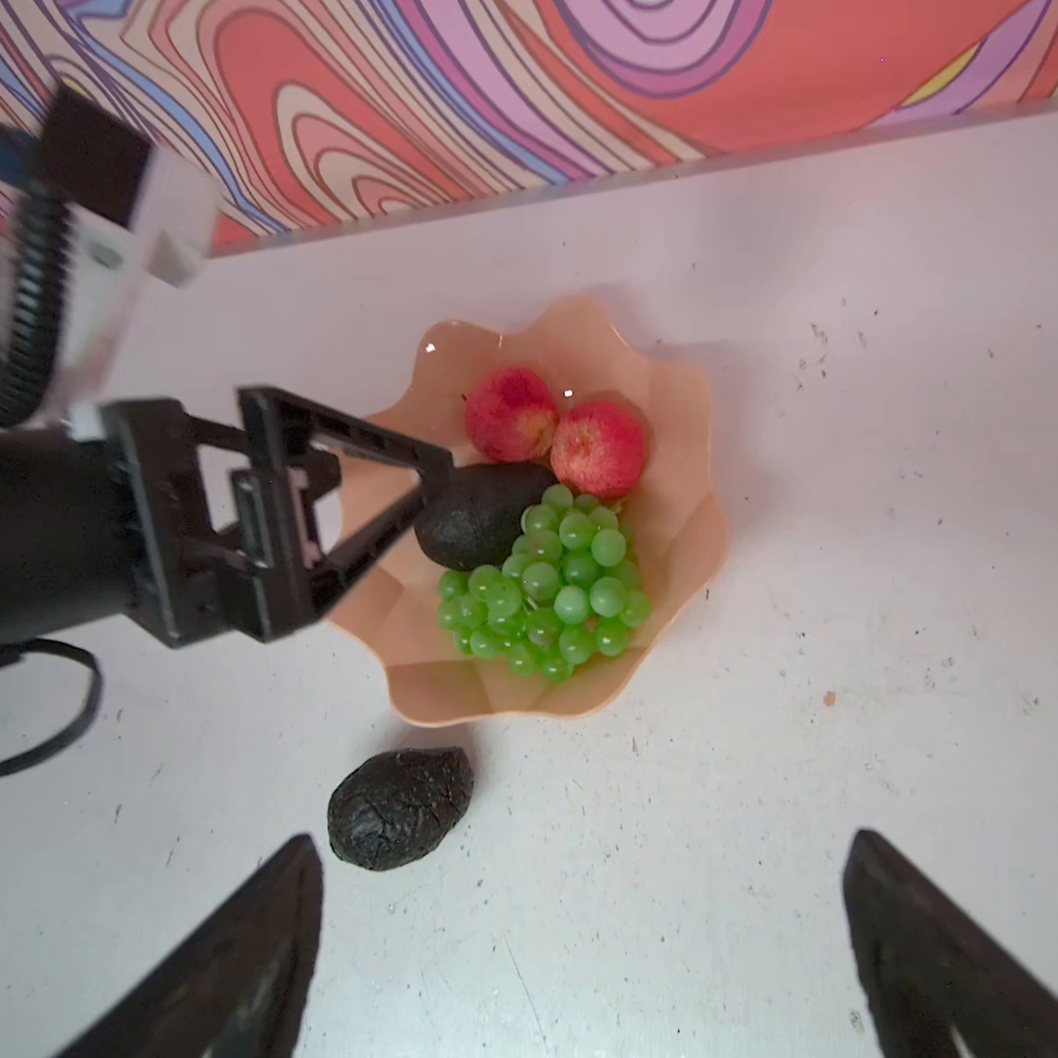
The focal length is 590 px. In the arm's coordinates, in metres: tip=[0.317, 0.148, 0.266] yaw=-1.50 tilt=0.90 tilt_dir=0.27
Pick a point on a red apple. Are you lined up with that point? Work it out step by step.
Red apple: at (510, 406)
Spot straight below the gripper: (689, 819)
Error right in the picture ~ -0.082 m
Error up in the picture ~ 0.212 m
Picture right, in the arm's axes = (cos(yaw), sin(yaw)) = (cos(-1.50), sin(-1.50)) = (0.071, -0.997)
Picture up, in the arm's axes = (-sin(yaw), cos(yaw)) = (0.997, 0.071)
Move = error right * picture right + error up * picture up = -0.082 * (0.071, -0.997) + 0.212 * (0.997, 0.071) = (0.206, 0.097) m
New position = tip + move = (0.317, 0.148) + (0.206, 0.097) = (0.523, 0.245) m
Length of the move = sqrt(0.206**2 + 0.097**2) = 0.228 m
Lined up (within 0.02 m)? 0.228 >= 0.02, so no
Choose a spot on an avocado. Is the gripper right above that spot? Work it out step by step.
Avocado: at (469, 523)
Spot straight below the gripper: (689, 819)
Error right in the picture ~ -0.110 m
Error up in the picture ~ 0.149 m
Picture right, in the arm's axes = (cos(yaw), sin(yaw)) = (cos(-1.50), sin(-1.50)) = (0.071, -0.997)
Picture up, in the arm's axes = (-sin(yaw), cos(yaw)) = (0.997, 0.071)
Move = error right * picture right + error up * picture up = -0.110 * (0.071, -0.997) + 0.149 * (0.997, 0.071) = (0.141, 0.120) m
New position = tip + move = (0.317, 0.148) + (0.141, 0.120) = (0.458, 0.268) m
Length of the move = sqrt(0.141**2 + 0.120**2) = 0.185 m
Lined up (within 0.02 m)? 0.185 >= 0.02, so no
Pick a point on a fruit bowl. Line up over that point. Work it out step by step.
Fruit bowl: at (445, 689)
Spot straight below the gripper: (689, 819)
Error right in the picture ~ -0.123 m
Error up in the picture ~ 0.063 m
Picture right, in the arm's axes = (cos(yaw), sin(yaw)) = (cos(-1.50), sin(-1.50)) = (0.071, -0.997)
Picture up, in the arm's axes = (-sin(yaw), cos(yaw)) = (0.997, 0.071)
Move = error right * picture right + error up * picture up = -0.123 * (0.071, -0.997) + 0.063 * (0.997, 0.071) = (0.054, 0.127) m
New position = tip + move = (0.317, 0.148) + (0.054, 0.127) = (0.371, 0.275) m
Length of the move = sqrt(0.054**2 + 0.127**2) = 0.138 m
Already lined up (within 0.02 m)? 0.138 >= 0.02, so no
